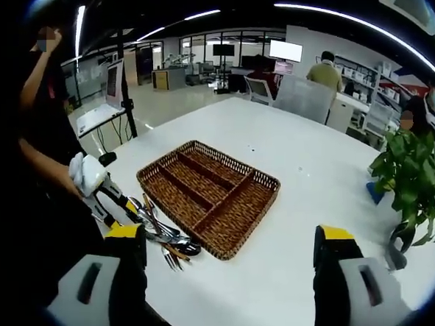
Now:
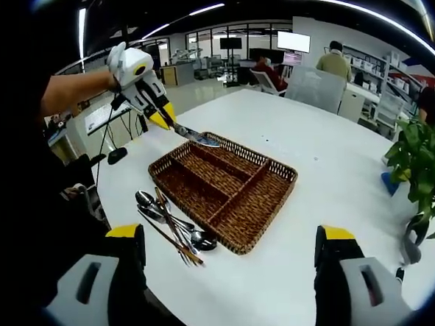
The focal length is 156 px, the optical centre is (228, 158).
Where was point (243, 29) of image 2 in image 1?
[237, 36]
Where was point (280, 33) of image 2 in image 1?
[272, 41]
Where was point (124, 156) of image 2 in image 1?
[113, 161]
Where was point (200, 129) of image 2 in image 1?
[188, 137]
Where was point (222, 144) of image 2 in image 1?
[209, 153]
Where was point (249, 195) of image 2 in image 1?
[233, 203]
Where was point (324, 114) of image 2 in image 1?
[312, 124]
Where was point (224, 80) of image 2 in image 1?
[215, 87]
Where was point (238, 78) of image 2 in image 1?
[229, 85]
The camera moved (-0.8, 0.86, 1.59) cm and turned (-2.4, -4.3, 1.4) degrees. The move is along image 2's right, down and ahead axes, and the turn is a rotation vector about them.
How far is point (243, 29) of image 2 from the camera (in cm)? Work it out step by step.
In image 1: (237, 36)
Lens distortion: too large to triangulate
Depth by eye ≈ 455.3 cm
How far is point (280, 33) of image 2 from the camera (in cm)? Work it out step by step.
In image 1: (272, 41)
Lens distortion: too large to triangulate
Depth by eye ≈ 210.7 cm
